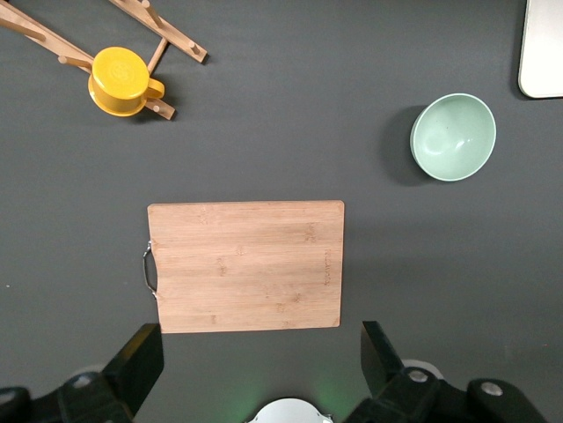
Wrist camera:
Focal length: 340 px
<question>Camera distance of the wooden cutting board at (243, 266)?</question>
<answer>60.3 cm</answer>
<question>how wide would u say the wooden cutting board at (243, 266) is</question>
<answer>32.6 cm</answer>
